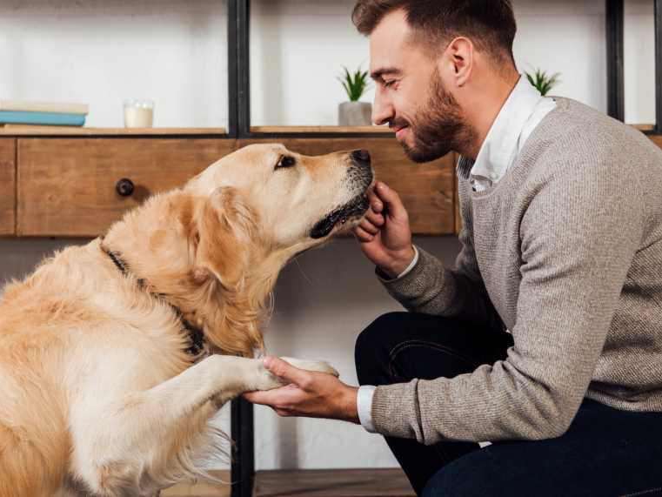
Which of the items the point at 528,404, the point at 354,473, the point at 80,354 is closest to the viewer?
the point at 528,404

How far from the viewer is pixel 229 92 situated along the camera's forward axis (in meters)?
2.22

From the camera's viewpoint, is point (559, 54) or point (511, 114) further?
point (559, 54)

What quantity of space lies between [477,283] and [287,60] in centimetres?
130

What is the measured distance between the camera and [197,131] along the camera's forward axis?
219cm

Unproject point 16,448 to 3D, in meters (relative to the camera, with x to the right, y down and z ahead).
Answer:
(-0.55, 0.35, 1.26)

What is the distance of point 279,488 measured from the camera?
245 cm

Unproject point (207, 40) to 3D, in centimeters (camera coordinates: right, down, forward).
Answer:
(-46, -77, 267)

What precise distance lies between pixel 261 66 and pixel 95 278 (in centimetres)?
147

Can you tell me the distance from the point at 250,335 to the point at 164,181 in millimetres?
749

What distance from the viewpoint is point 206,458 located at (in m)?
1.42

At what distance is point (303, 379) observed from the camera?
1239mm

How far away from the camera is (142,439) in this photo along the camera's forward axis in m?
1.26

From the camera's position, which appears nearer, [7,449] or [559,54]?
[7,449]

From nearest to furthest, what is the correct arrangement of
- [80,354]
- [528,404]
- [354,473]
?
[528,404]
[80,354]
[354,473]

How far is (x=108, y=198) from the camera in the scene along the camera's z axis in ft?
7.00

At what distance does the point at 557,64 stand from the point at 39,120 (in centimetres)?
183

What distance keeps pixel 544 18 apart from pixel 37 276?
2069 millimetres

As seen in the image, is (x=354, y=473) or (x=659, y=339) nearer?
(x=659, y=339)

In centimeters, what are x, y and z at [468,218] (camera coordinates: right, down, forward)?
(32, -7, 167)

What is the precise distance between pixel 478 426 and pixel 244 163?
80 centimetres

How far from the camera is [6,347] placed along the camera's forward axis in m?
1.32

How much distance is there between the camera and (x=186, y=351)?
1481 mm
